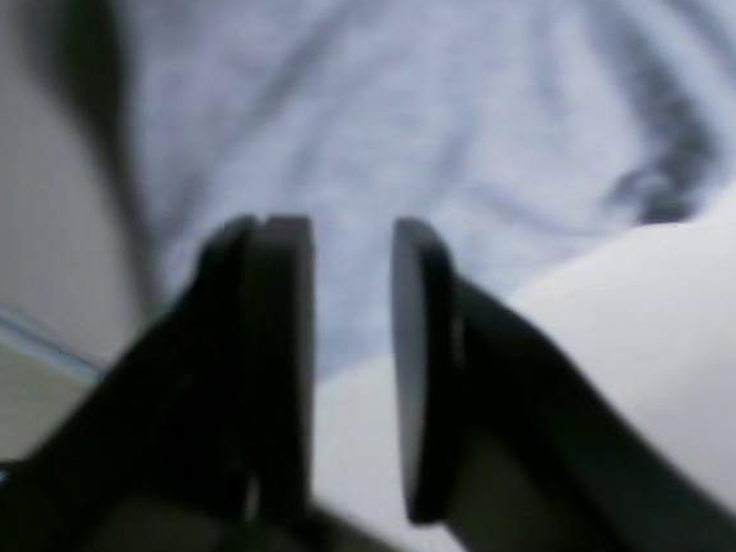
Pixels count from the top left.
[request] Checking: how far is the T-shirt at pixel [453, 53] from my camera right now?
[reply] 22.6 cm
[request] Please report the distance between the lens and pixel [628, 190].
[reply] 29.1 cm
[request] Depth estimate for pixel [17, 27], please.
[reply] 15.5 cm
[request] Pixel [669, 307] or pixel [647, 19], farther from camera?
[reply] pixel [669, 307]
